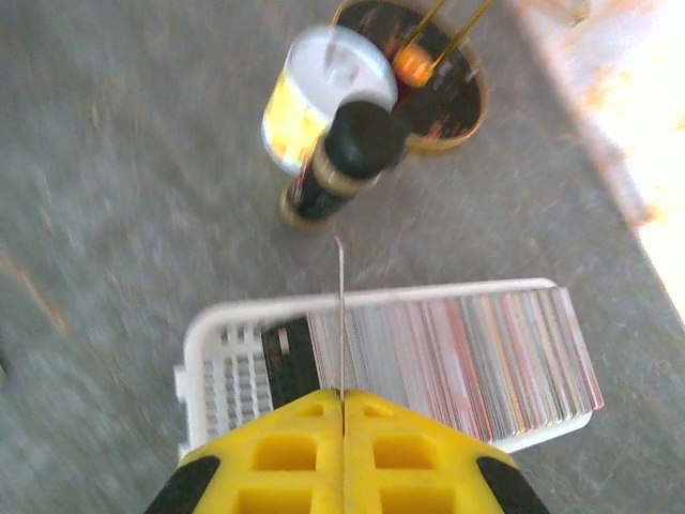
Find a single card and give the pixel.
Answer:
(339,300)

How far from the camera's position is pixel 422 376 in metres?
0.231

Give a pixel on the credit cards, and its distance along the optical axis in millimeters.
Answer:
(460, 364), 243 millimeters

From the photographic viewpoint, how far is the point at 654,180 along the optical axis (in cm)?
43.3

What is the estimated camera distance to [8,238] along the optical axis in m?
0.221

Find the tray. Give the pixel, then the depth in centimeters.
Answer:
(219, 369), 24.1 centimeters

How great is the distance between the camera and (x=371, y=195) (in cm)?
32.4

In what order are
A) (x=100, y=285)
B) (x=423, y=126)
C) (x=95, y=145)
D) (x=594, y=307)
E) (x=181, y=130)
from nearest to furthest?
(x=100, y=285) → (x=95, y=145) → (x=181, y=130) → (x=423, y=126) → (x=594, y=307)

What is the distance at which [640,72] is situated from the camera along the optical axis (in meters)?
0.417

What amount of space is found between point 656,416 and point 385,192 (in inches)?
12.81

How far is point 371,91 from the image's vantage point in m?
0.272

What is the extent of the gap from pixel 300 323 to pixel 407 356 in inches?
2.44

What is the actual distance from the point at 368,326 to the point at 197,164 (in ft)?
0.509

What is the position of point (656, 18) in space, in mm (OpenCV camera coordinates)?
(295, -224, 396)

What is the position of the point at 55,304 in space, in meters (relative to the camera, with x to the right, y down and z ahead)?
(-0.155, 0.027, 0.220)

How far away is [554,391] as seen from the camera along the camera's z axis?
0.872 ft

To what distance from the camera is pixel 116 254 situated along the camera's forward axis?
24.0cm

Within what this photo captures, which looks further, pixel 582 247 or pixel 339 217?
pixel 582 247

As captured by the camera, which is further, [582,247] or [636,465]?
[582,247]

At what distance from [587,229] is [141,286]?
0.405 metres
